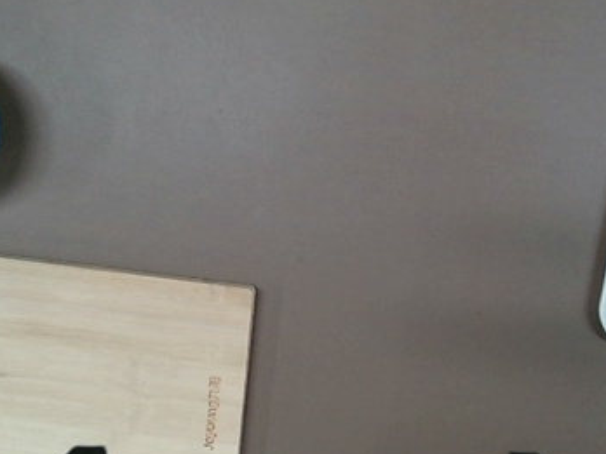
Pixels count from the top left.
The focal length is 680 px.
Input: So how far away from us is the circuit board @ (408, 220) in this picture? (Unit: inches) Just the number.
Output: No circuit board in this image
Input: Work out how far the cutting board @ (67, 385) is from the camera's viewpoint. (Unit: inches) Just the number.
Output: 24.5
